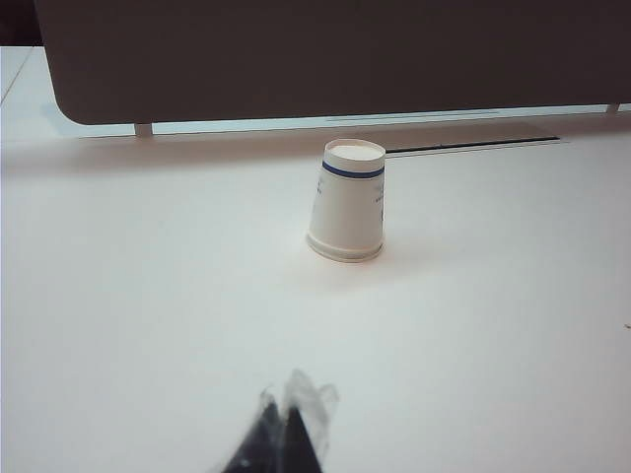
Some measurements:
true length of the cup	112 mm
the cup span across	61 mm
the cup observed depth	404 mm
